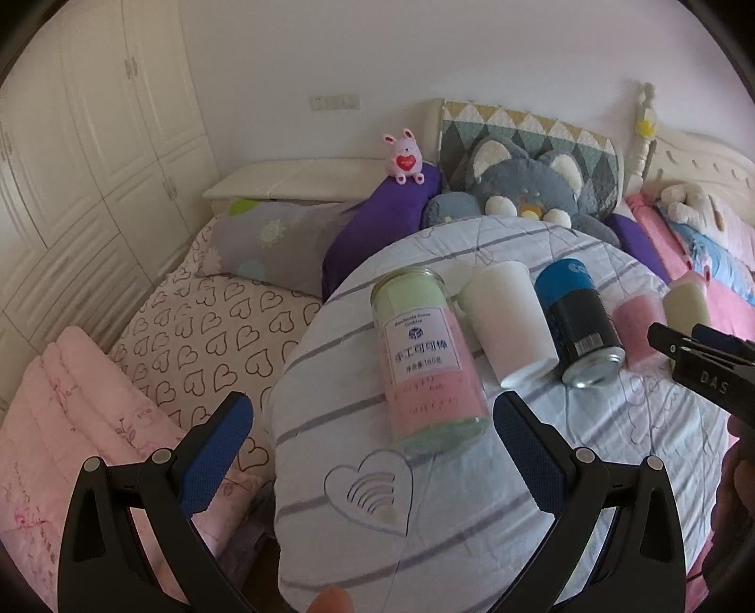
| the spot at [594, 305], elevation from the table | 5.5 centimetres |
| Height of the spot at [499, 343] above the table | 4.0 centimetres |
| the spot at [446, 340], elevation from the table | 6.0 centimetres |
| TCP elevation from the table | 9.1 centimetres |
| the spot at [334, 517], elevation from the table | 0.0 centimetres |
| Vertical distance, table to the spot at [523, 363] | 4.3 centimetres |
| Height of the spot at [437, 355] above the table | 6.1 centimetres |
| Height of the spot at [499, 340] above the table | 4.1 centimetres |
